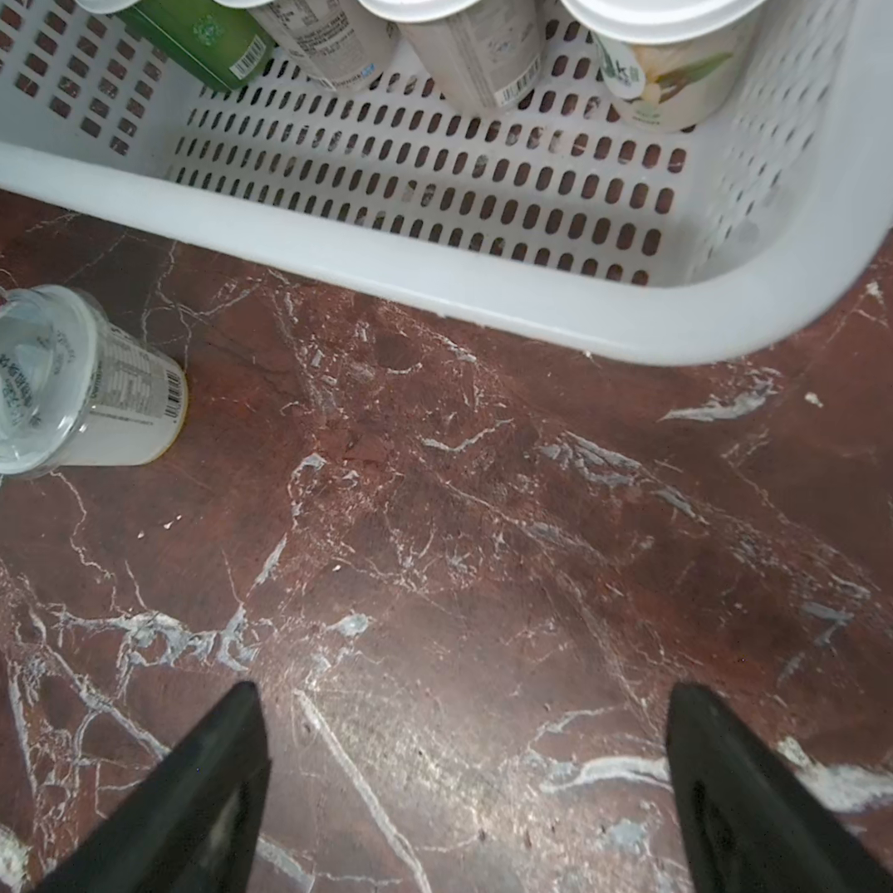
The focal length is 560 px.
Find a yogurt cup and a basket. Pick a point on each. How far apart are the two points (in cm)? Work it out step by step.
Yogurt cup: pixel (73, 396), depth ~ 21.0 cm
Basket: pixel (577, 230), depth ~ 22.3 cm
Offset across the image ~ 20.1 cm
Depth offset = 22.3 - 21.0 = 1.3 cm
Straight-line distance = sqrt(offset across the image**2 + depth offset**2) = sqrt(20.1**2 + 1.3**2) = 20.1 cm
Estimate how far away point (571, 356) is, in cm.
21.4
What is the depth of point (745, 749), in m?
0.075
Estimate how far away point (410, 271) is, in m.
0.121
